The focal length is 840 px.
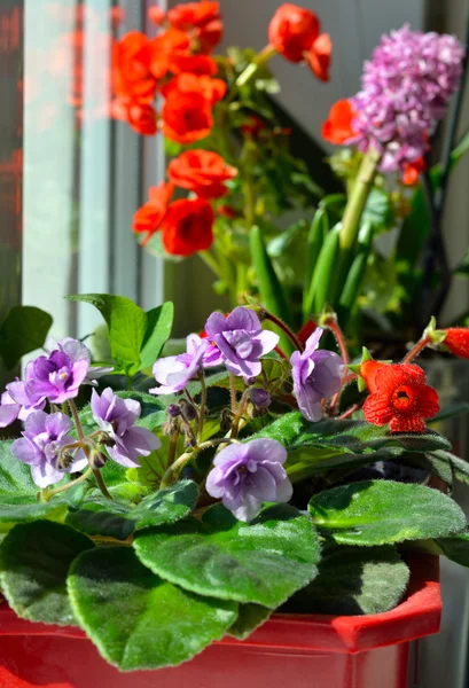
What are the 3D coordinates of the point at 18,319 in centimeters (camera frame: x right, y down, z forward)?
(-16, -2, 63)

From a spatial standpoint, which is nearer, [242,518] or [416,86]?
[242,518]

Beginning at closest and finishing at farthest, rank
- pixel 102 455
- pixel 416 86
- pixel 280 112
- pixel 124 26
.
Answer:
pixel 102 455 < pixel 416 86 < pixel 124 26 < pixel 280 112

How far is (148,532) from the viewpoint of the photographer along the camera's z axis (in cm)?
39

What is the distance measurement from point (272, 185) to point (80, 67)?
372 mm

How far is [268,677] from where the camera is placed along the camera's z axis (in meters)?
0.37

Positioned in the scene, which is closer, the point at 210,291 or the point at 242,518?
the point at 242,518

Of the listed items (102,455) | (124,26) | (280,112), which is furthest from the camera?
(280,112)

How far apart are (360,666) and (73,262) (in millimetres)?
788

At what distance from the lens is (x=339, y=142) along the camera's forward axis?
1124 mm

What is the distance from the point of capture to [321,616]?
0.36m

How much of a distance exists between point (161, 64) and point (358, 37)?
711 mm

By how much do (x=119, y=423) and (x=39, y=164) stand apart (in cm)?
62

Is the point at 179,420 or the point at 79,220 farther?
the point at 79,220

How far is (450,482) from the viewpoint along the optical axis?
0.52 metres

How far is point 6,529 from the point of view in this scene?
41 centimetres

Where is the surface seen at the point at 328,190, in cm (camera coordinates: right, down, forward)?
(18, -29, 159)

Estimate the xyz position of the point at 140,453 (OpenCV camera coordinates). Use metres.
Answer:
(-0.05, 0.06, 0.42)

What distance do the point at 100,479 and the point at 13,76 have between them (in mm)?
376

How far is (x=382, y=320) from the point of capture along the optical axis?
1627mm

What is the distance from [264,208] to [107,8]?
41 centimetres

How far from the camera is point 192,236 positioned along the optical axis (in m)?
0.98

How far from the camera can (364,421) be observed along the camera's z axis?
1.72 ft
